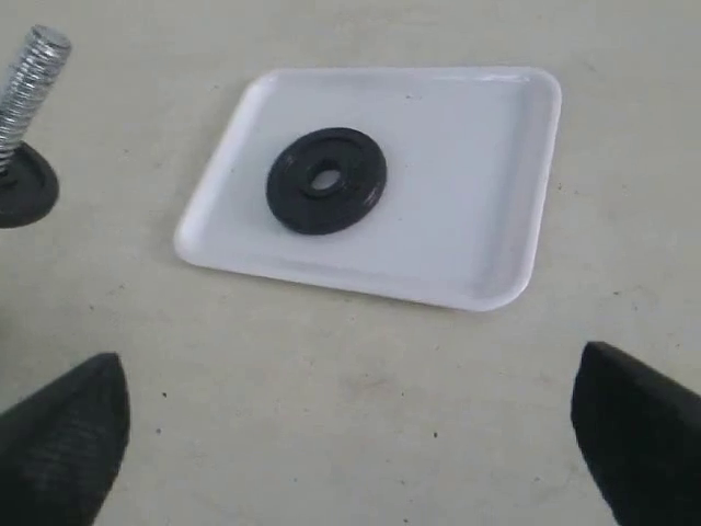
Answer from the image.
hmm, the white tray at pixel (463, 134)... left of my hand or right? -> right
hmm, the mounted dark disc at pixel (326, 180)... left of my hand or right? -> left
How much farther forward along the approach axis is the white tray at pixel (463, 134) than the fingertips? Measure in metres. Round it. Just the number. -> 0.29
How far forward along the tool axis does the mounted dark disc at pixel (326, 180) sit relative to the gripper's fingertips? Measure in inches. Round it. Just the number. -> 12
